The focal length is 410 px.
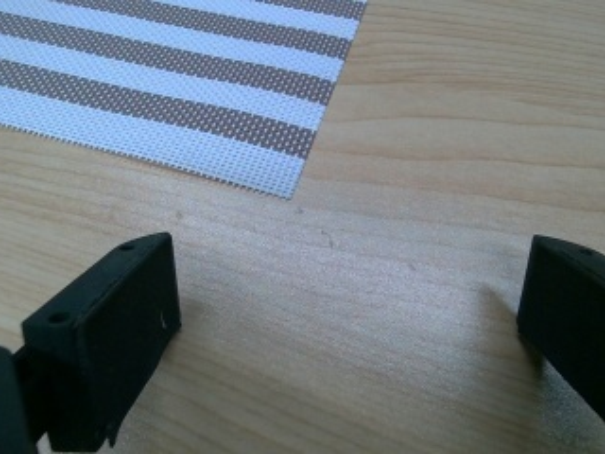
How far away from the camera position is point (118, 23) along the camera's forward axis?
6.10 inches

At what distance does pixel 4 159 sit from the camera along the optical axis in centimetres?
12.6

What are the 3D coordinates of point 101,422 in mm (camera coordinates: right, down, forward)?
(-30, 29, 62)

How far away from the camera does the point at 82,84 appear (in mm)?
140

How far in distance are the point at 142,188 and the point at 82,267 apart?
0.089 feet

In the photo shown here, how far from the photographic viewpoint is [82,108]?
13.5 cm

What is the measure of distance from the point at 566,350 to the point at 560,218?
52 millimetres

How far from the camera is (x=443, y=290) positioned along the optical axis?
103 mm

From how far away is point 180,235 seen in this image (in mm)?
112

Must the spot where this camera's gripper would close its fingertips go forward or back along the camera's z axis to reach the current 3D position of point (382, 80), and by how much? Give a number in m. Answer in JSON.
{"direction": "forward", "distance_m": 0.026}

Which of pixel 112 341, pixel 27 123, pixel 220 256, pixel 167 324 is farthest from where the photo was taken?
pixel 27 123

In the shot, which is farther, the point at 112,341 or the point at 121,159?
the point at 121,159

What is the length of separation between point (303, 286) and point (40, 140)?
0.095 m

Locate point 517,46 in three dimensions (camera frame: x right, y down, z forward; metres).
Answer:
(0.078, -0.066, 0.146)

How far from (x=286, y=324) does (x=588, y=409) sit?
7.1 cm

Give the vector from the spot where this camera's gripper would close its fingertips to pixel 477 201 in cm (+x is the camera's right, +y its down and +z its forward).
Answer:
(3.8, -1.4, 0.3)

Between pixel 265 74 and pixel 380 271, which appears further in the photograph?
pixel 265 74

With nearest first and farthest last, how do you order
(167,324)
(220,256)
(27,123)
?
(167,324)
(220,256)
(27,123)

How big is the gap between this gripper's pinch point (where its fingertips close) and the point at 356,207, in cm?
1.3

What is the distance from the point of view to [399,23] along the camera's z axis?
0.501 ft

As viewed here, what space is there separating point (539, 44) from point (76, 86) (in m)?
0.164

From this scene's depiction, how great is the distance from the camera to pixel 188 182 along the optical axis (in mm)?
120

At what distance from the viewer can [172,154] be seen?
125mm

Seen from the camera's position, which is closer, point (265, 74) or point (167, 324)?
point (167, 324)

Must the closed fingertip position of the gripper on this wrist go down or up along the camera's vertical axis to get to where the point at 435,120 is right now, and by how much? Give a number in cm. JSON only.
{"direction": "up", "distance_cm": 4.1}

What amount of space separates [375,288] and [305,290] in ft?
0.058

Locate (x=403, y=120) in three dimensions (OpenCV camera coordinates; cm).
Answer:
(3.2, -3.4, 13.0)
